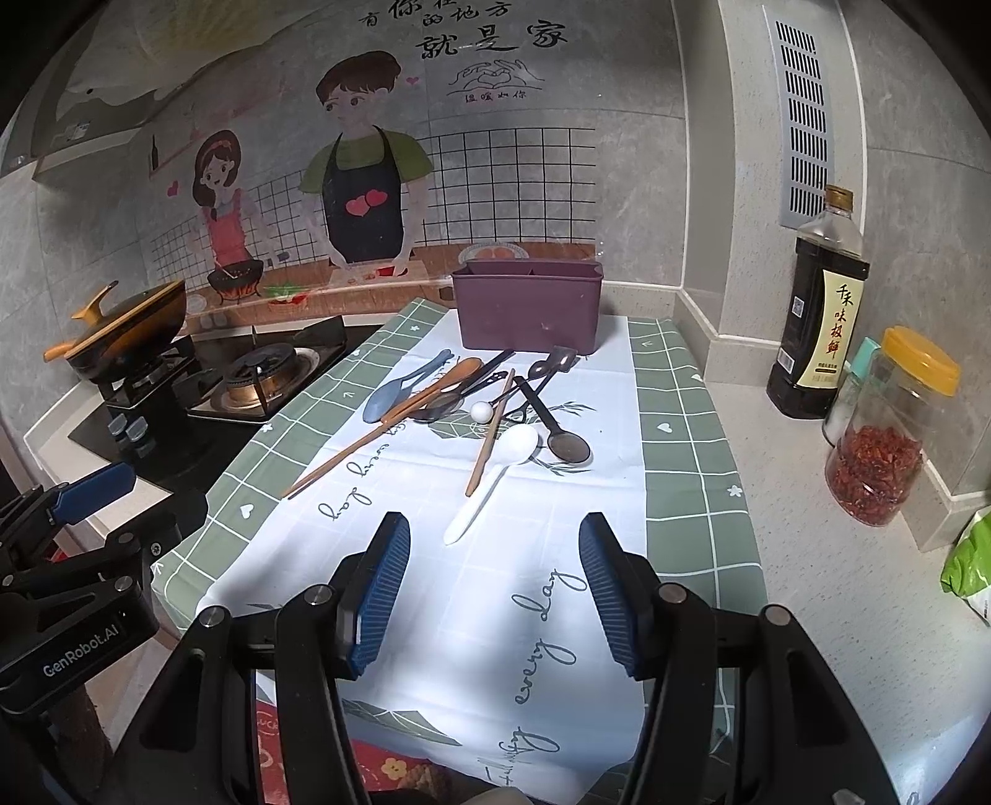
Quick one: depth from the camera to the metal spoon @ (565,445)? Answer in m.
0.328
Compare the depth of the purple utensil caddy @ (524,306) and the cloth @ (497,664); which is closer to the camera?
cloth
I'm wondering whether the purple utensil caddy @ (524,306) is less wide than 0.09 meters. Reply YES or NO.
NO
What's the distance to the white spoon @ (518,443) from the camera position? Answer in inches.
13.0
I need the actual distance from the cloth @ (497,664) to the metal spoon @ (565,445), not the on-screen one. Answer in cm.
19.4
